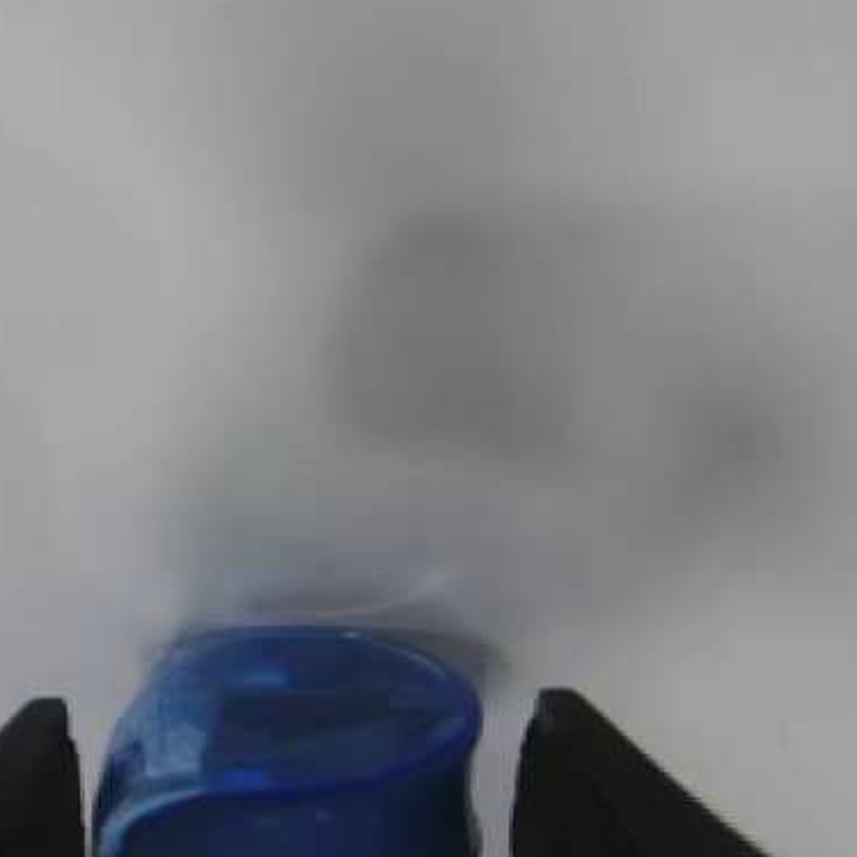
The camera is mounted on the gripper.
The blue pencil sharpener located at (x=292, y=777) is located 16 millimetres from the end effector's fingertips.
